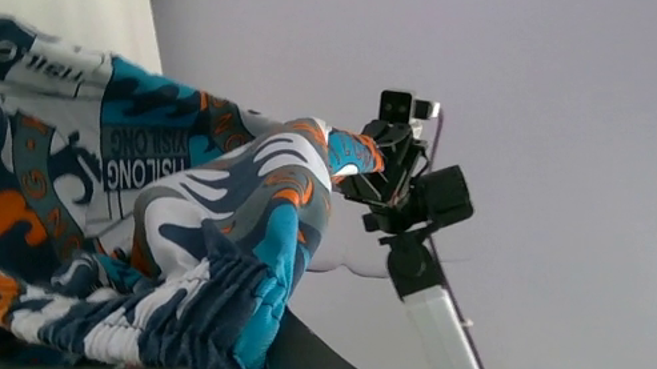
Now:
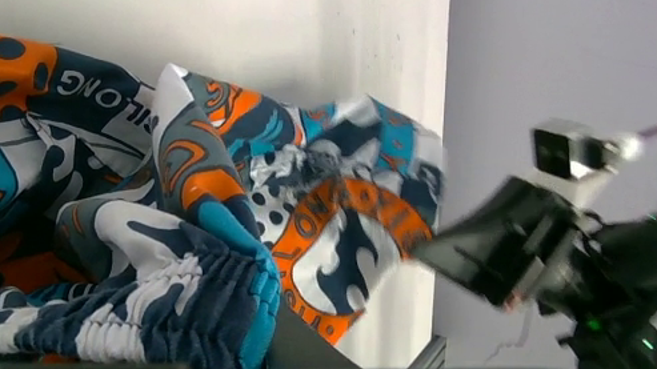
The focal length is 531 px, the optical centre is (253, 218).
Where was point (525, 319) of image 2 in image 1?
hidden
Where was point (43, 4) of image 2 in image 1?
out of view
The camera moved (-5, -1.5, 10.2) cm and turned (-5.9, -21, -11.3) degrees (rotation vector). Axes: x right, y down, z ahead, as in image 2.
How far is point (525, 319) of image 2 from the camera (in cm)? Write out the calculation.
In image 1: hidden, so can't triangulate
Estimated depth: about 85.0 cm
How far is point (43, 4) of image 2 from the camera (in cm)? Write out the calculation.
In image 1: out of view, so can't triangulate
Estimated depth: about 25.6 cm
